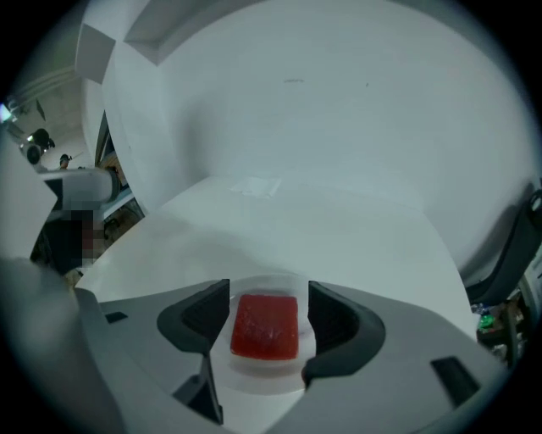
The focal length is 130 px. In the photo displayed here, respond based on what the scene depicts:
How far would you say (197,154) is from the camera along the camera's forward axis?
454mm

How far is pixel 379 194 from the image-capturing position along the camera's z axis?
296mm

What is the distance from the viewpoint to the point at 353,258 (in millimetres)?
183

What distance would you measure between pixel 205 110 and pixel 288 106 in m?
0.284

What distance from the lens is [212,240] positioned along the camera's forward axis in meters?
0.231

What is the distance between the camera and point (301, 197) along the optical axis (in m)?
0.321

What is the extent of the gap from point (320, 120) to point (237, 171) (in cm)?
30.9

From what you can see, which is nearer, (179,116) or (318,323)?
(318,323)

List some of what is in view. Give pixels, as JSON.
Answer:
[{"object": "meat", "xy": [265, 326]}, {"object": "plate", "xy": [254, 374]}]

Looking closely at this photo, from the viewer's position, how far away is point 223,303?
0.260 feet

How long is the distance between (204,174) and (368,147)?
58.9 centimetres

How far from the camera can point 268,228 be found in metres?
0.248

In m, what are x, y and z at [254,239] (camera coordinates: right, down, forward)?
(-0.030, 0.040, 0.229)

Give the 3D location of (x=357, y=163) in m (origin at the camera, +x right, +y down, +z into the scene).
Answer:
(0.223, -0.140, 0.278)

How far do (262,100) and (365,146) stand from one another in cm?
28.4

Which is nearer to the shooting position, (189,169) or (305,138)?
(305,138)

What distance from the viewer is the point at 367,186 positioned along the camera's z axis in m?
0.301

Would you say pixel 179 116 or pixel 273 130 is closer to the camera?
pixel 273 130
